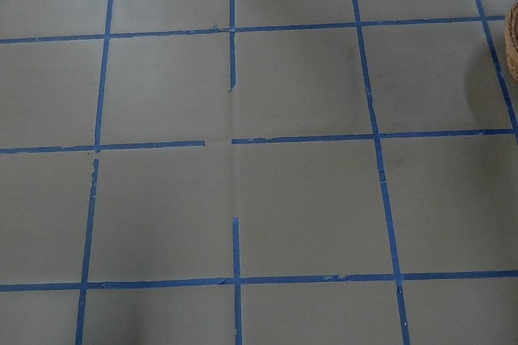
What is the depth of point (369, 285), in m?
0.771
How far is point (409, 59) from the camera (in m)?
0.938
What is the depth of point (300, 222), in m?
0.821
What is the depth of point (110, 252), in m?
0.815
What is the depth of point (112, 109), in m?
0.925
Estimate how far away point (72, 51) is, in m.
0.987
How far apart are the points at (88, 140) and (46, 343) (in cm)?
34.0
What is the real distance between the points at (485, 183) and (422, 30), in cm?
31.1
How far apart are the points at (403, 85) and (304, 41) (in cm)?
19.8
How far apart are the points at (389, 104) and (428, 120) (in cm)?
7.1
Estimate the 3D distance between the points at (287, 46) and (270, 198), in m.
0.304
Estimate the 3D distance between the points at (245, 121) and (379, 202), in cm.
26.5
